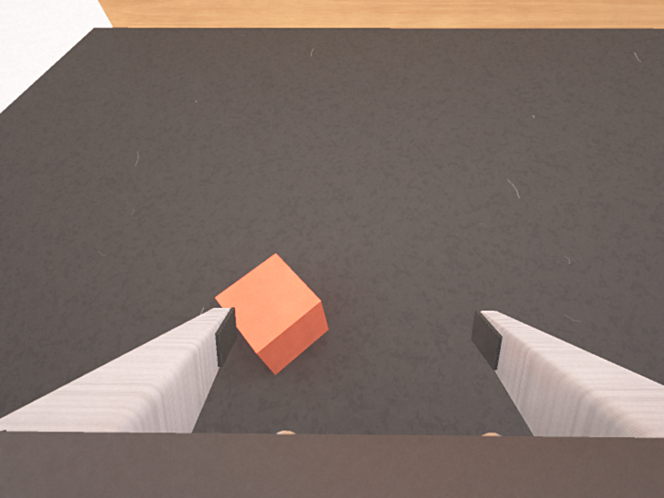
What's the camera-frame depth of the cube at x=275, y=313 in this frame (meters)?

0.226 meters

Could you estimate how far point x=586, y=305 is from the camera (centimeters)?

26.2 centimeters

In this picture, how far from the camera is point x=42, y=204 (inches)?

14.7 inches

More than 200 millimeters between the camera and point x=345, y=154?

yes

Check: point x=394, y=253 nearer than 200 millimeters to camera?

no

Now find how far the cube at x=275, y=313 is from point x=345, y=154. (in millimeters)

209 millimeters

